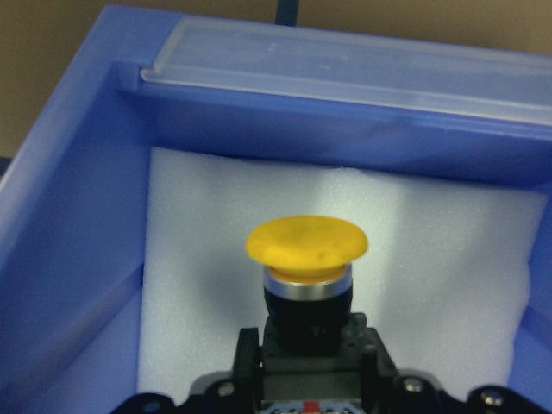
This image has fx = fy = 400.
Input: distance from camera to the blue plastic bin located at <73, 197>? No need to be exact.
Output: around 119 mm
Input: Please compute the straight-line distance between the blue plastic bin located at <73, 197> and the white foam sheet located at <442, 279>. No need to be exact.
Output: around 157 mm
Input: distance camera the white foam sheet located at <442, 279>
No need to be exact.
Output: around 186 mm
